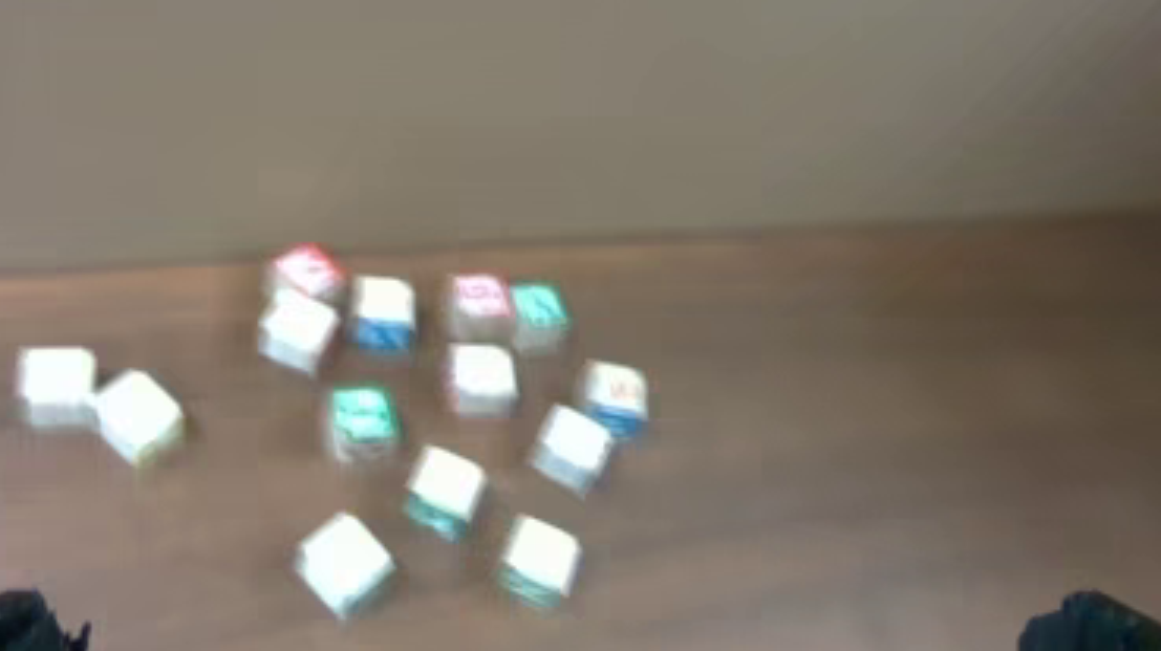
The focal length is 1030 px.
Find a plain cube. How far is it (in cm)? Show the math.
Pixel: (341, 558)
Edges: (312, 533), (374, 596)
Apparent size = √((374 − 312)² + (596 − 533)²) = 88 px
True size ≈ 4.3 cm
Distance from the camera = focal length × true size / apparent size = 1030 × 4.3 / 88 = 50.3 cm
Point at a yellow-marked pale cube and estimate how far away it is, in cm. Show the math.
Pixel: (136, 407)
Edges: (106, 386), (169, 449)
Apparent size = √((169 − 106)² + (449 − 386)²) = 89 px
True size ≈ 4.5 cm
Distance from the camera = focal length × true size / apparent size = 1030 × 4.5 / 89 = 52.1 cm
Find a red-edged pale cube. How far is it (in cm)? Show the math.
Pixel: (303, 268)
Edges: (270, 266), (344, 278)
Apparent size = √((344 − 270)² + (278 − 266)²) = 75 px
True size ≈ 4.3 cm
Distance from the camera = focal length × true size / apparent size = 1030 × 4.3 / 75 = 59.1 cm
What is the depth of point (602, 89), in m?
0.61
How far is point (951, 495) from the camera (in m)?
0.67
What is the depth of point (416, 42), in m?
0.54
